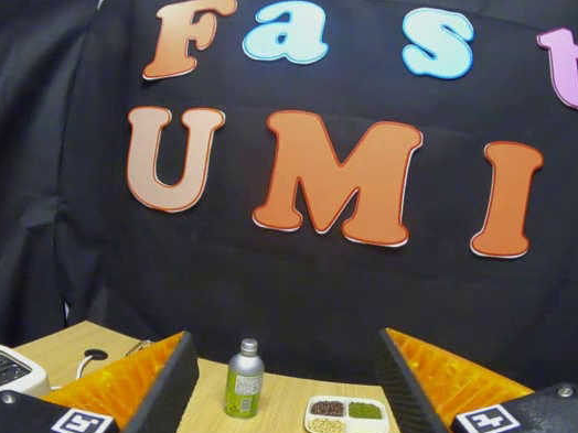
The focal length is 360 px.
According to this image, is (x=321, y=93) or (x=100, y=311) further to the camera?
(x=100, y=311)

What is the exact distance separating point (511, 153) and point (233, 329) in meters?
0.878

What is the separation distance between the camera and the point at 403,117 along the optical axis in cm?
82.0

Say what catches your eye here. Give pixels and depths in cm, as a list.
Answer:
- green bottle [243,380]: 55.7 cm

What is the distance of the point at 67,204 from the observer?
1039mm

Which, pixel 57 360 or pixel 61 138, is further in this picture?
pixel 61 138

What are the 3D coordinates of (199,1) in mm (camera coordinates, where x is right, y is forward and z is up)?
(-307, 989, 824)

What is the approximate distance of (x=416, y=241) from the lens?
0.805 metres

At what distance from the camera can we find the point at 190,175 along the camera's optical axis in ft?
3.058

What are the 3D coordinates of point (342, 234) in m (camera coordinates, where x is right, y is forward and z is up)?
(0.125, 0.838, -0.048)

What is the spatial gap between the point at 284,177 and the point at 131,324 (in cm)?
74.1

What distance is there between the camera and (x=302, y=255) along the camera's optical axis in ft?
2.815

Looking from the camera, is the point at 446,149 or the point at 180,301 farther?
the point at 180,301

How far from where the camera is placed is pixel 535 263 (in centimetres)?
74.7

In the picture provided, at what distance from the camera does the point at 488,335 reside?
763 mm

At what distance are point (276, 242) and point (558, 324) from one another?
803mm

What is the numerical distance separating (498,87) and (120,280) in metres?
1.288

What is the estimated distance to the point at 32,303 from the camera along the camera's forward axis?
37.73 inches
